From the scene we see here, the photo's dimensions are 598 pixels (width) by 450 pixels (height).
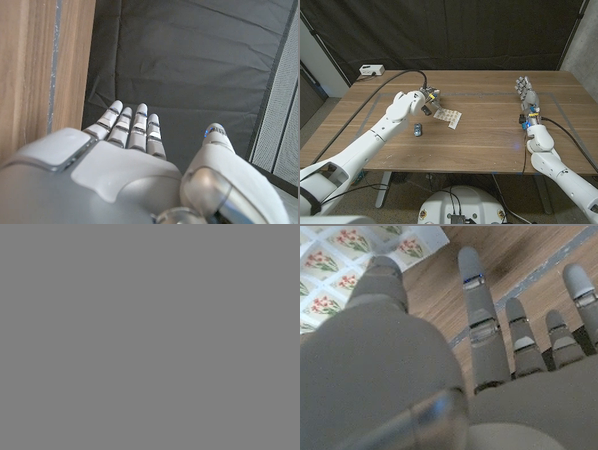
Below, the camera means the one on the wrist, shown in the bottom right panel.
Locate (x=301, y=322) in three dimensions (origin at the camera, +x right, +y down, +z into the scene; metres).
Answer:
(-0.099, -0.011, 0.197)

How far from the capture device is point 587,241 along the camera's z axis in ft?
0.757

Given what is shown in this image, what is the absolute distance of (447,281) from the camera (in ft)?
0.694

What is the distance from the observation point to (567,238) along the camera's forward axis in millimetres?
216

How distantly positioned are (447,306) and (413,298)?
0.039m

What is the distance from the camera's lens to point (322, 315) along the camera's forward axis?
197mm

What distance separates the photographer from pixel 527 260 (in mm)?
225

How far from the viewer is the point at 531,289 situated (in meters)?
0.272

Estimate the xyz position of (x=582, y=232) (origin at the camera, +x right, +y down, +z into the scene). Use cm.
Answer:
(12.7, -9.2, 21.6)

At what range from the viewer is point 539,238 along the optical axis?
204mm

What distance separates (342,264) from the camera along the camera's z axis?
0.541 ft

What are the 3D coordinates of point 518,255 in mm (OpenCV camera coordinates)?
(62, -68, 213)

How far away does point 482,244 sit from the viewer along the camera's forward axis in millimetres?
189

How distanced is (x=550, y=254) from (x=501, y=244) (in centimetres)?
6.4
